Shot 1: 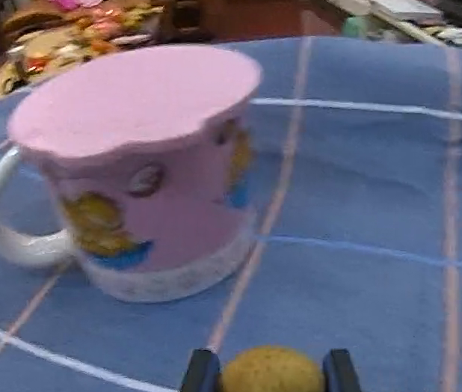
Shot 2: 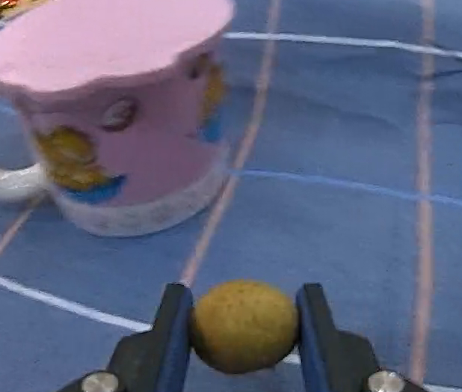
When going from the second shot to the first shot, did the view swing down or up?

up

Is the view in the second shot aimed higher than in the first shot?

no

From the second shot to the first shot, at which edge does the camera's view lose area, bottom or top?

bottom

